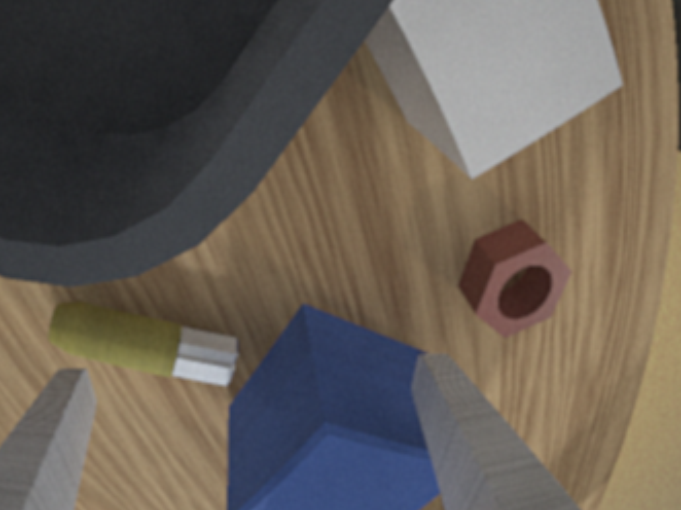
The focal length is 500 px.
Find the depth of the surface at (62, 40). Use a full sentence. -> The z-distance from the camera to the surface at (62, 40) is 8.5 centimeters.
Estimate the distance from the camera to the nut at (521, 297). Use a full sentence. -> The camera is separated from the nut at (521, 297) by 13.8 centimeters.
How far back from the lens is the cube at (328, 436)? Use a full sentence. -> Seen from the camera, the cube at (328, 436) lies at a depth of 9.6 centimeters.
